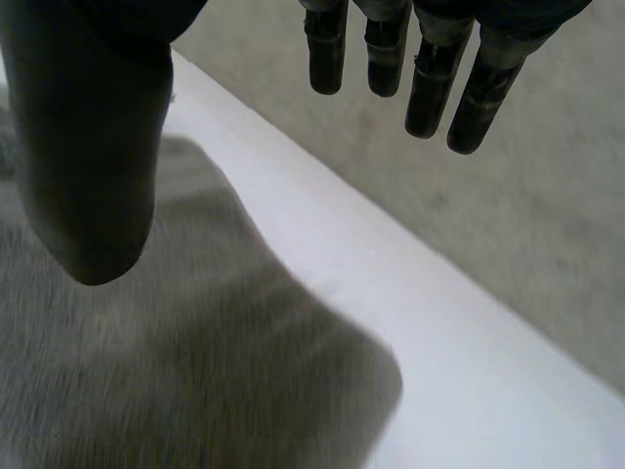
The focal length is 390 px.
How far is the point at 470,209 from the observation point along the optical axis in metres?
0.619

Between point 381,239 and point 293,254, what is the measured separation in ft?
0.684

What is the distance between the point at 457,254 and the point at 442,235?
39 mm

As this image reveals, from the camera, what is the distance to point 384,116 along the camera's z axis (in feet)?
2.180

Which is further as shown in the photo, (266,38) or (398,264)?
(266,38)

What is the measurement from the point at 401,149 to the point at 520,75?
0.201 metres

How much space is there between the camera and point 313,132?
73.4cm

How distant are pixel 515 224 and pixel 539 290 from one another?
0.356 ft

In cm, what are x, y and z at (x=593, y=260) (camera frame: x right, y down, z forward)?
(40.8, 4.2, 54.7)

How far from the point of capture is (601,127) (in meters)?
0.521

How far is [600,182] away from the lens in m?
0.530

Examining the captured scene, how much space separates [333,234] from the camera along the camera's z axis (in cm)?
50.8

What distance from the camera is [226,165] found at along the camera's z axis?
0.512m

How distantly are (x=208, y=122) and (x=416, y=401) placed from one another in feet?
1.612

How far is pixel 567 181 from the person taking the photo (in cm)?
54.9

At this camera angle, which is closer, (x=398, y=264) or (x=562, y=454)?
(x=562, y=454)

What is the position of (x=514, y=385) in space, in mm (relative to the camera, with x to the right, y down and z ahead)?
(234, 176, 435)

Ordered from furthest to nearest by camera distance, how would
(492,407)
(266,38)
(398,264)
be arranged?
(266,38), (398,264), (492,407)

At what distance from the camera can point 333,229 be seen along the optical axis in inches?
20.50

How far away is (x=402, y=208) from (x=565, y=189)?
241 mm

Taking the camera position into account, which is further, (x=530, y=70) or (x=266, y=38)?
(x=266, y=38)

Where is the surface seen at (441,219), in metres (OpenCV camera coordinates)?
(0.222, -0.020, 0.643)

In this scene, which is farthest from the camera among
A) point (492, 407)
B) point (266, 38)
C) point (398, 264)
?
point (266, 38)
